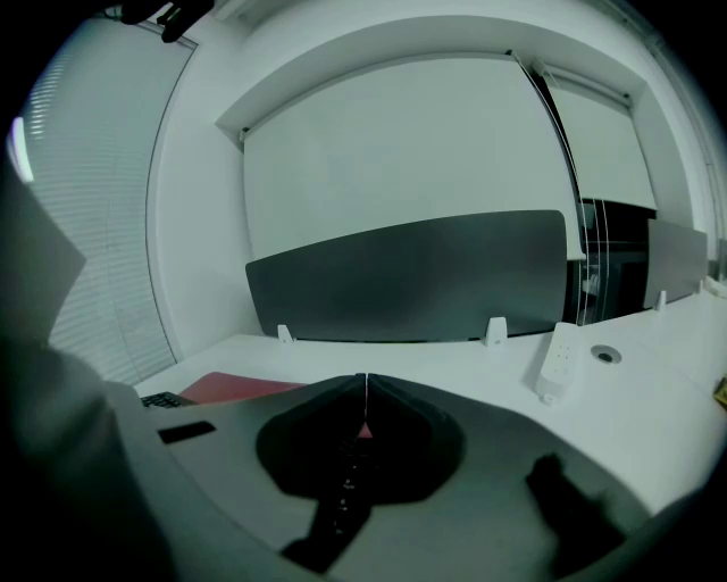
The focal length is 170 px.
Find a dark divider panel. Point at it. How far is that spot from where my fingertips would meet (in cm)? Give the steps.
Where the fingertips would meet: at (355, 371), depth: about 10.7 cm
Dark divider panel: at (409, 279), depth: about 31.7 cm
Forward = object depth - fingertip depth = 31.7 - 10.7 = 21.0 cm
Right of the fingertips: about 8.9 cm
Down from the fingertips: about -7.4 cm
Distance = sqrt(forward^2 + right^2 + down^2) = sqrt(21.0^2 + 8.9^2 + (-7.4)^2) = 24.0 cm
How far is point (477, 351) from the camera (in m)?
0.284
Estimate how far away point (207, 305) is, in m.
0.510
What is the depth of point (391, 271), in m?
0.324
